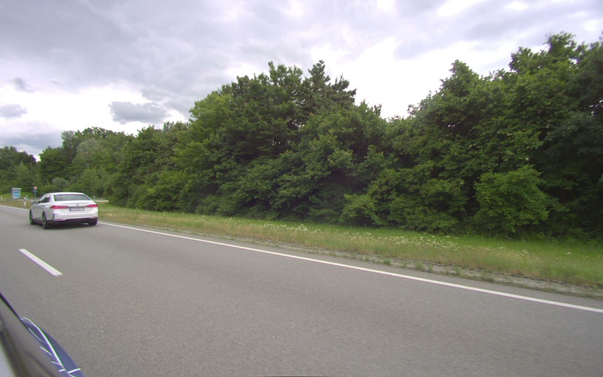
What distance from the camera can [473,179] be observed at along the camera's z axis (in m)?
14.1

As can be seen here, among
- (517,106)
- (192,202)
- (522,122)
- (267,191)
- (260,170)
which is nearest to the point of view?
(522,122)

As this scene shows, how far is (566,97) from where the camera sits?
11324 millimetres

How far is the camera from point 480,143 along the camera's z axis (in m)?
13.4

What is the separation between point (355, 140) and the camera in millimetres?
21175

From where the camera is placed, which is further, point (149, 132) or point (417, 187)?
point (149, 132)

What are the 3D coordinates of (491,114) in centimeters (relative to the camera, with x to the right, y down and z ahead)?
(854, -310, 1373)

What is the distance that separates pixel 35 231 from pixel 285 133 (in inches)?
746

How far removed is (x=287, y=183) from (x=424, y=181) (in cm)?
904

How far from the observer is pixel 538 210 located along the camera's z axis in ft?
41.1

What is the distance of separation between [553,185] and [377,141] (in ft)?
28.2

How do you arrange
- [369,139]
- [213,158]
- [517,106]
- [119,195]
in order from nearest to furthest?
[517,106] < [369,139] < [213,158] < [119,195]

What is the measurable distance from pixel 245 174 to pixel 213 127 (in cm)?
752

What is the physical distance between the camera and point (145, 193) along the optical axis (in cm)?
3630

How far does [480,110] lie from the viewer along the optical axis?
1339cm

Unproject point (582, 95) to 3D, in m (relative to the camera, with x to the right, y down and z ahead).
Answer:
(10.26, -3.21, 11.24)

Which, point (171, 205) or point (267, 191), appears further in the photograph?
point (171, 205)

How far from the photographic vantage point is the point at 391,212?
1649 centimetres

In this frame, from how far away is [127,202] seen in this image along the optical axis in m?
40.0

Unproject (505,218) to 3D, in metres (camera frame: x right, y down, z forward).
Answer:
(7.84, 1.14, 11.78)

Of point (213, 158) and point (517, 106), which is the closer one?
point (517, 106)

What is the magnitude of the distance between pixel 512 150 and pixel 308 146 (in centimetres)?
1132

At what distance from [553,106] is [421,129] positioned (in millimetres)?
6226
